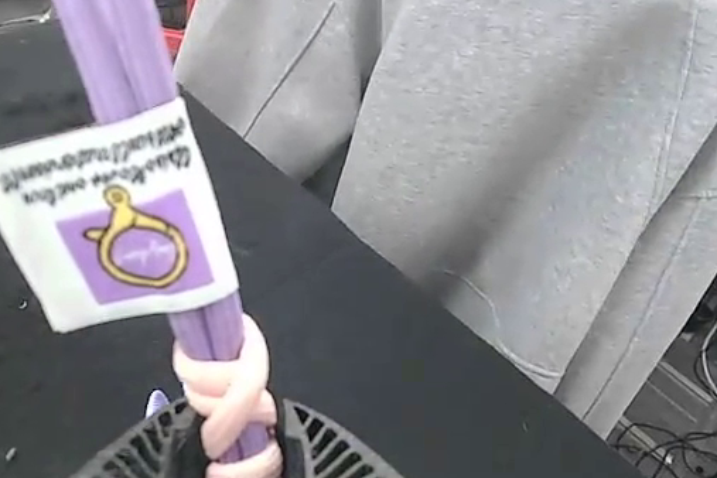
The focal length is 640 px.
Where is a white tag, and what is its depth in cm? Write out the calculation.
Pixel: (105, 211)
Edge pixels: (80, 131), (129, 315)
Span in the image = sqrt((129 - 80)^2 + (315 - 131)^2) = 190 px
Real span: about 3.0 cm
Depth = focal length * real span / span in the image = 640 * 3.0 / 190 = 10.1 cm
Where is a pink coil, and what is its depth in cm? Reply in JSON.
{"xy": [226, 391], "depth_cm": 11.7}
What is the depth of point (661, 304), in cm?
47.3
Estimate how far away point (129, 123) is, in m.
0.088
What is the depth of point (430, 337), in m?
0.481
